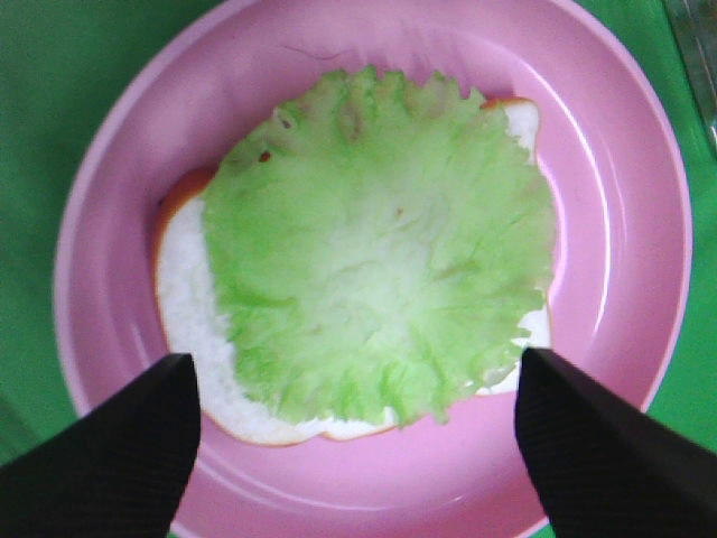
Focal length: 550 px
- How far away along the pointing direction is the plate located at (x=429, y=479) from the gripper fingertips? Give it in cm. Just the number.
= 7.1
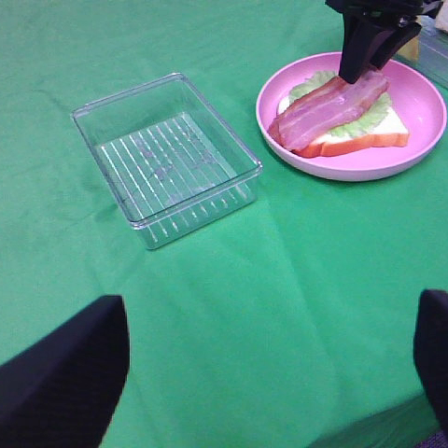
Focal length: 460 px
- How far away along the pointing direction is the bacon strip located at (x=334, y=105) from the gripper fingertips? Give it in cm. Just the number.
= 41.7
